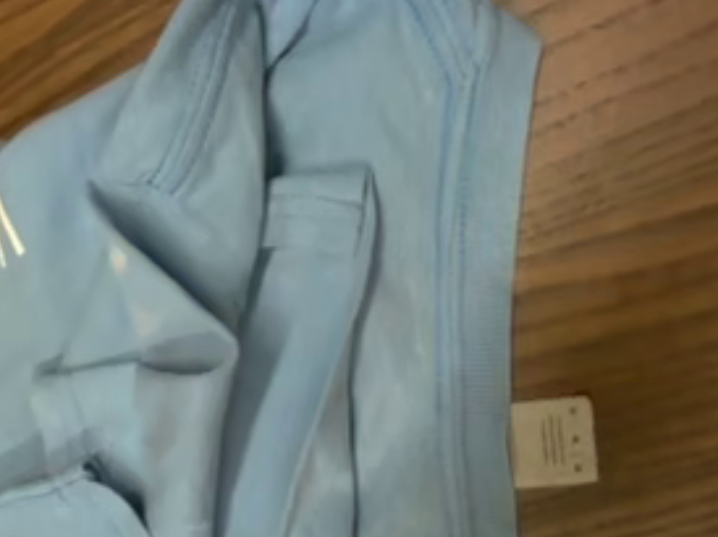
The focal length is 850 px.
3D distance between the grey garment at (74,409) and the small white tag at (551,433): 0.15 m
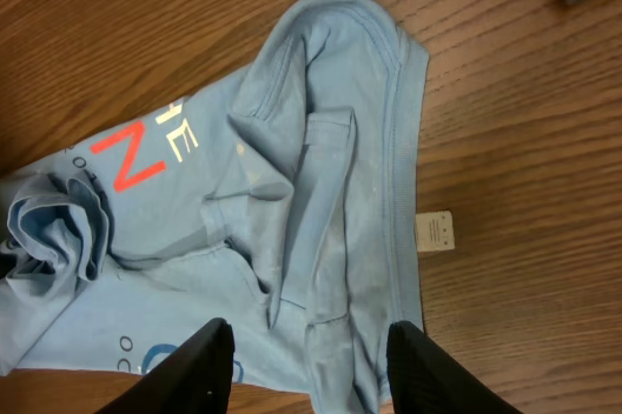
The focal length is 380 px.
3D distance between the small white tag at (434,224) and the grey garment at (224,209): 0.15 m
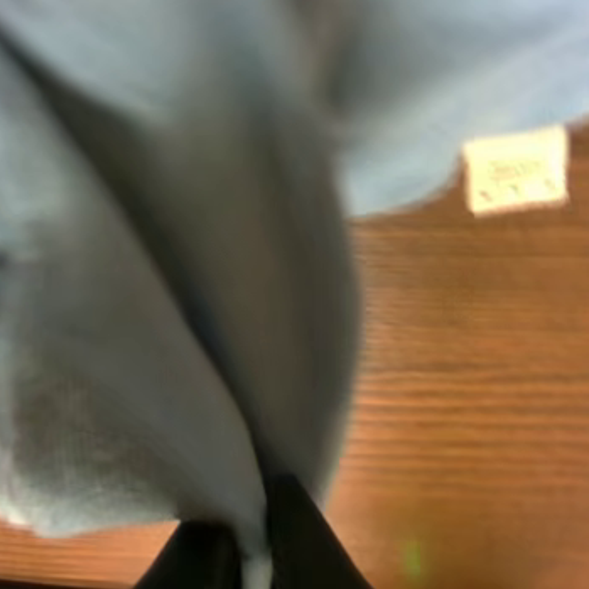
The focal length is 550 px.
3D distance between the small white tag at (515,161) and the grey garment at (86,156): 0.12 m
